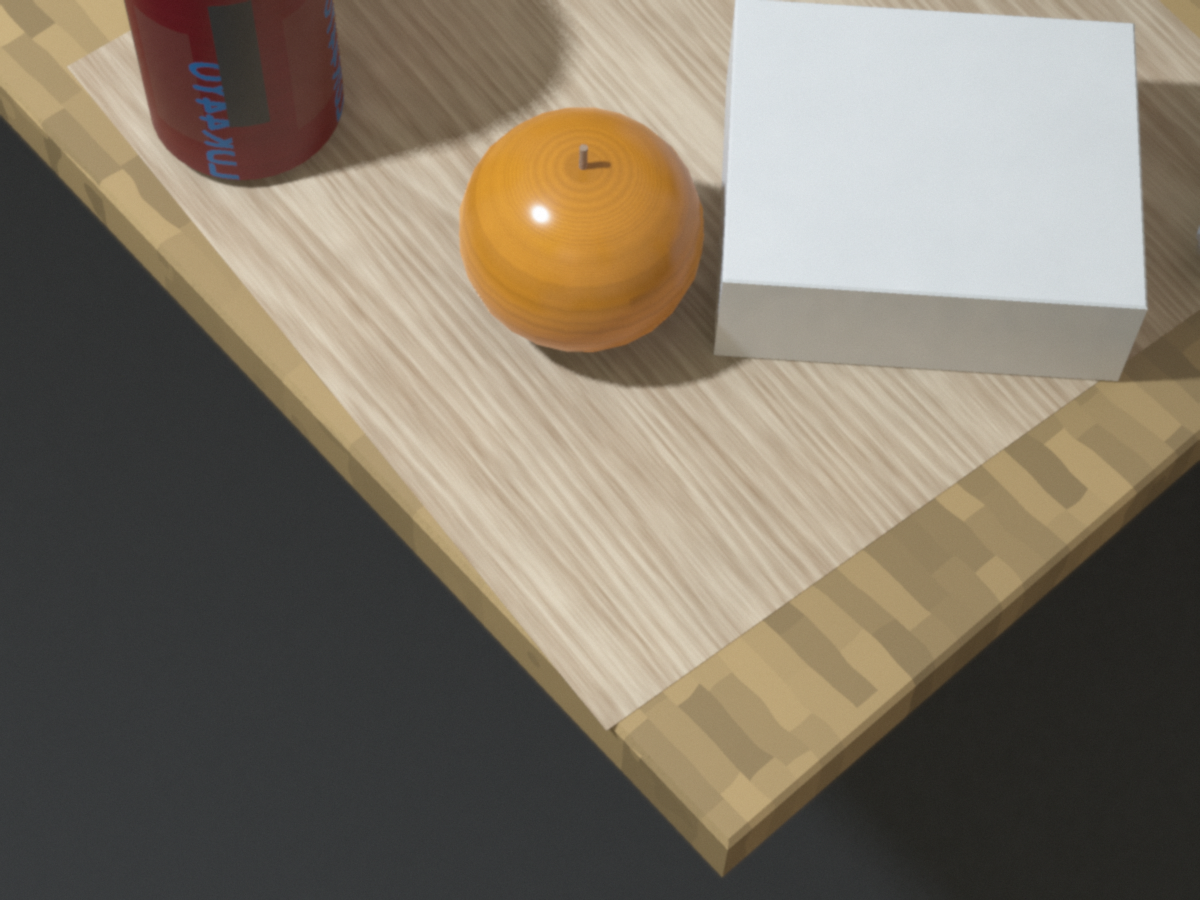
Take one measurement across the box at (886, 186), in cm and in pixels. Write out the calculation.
Physical size: about 13.3 cm
Endpoints: (722, 176), (1142, 203)
Size in the image = sqrt((1142 - 722)^2 + (203 - 176)^2) = 421 px
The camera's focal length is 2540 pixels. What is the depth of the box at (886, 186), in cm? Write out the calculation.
Depth = focal length * physical size / size in the image = 2540 * 13.3 / 421 = 80.2 cm
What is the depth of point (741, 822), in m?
0.754
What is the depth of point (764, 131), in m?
0.812
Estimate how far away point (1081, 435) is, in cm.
81.8
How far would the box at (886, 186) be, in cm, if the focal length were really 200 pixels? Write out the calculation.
Depth = focal length * physical size / size in the image = 200 * 13.3 / 421 = 6.3 cm
